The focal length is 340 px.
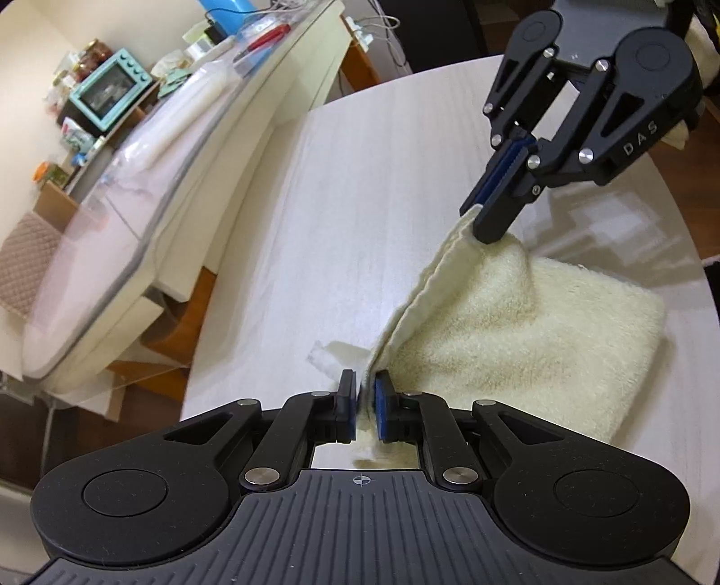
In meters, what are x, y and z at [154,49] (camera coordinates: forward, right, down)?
(1.090, -1.021, -1.226)

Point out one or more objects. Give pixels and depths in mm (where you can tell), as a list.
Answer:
- pale yellow towel (517,333): 157 mm
- teal mini oven (110,92): 1067 mm
- glass-topped side table (112,224)
- white table (351,202): 271 mm

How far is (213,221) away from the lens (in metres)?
0.297

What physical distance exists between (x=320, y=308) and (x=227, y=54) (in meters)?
0.756

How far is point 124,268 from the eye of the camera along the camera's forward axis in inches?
8.72

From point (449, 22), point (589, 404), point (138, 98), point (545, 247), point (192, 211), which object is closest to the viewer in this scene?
point (589, 404)

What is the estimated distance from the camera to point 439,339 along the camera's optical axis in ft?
0.547

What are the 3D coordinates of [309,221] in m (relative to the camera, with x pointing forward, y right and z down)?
(0.283, -0.043, -0.064)

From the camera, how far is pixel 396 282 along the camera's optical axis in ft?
0.704

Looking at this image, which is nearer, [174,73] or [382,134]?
[382,134]

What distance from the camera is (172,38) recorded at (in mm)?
1045

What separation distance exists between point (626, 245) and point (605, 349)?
2.77 inches

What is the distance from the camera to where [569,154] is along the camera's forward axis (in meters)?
0.113

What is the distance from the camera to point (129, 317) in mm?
236

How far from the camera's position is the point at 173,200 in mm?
244

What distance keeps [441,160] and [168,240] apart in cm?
22.9

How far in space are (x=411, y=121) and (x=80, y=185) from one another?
1667 mm

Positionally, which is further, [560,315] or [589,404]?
[560,315]
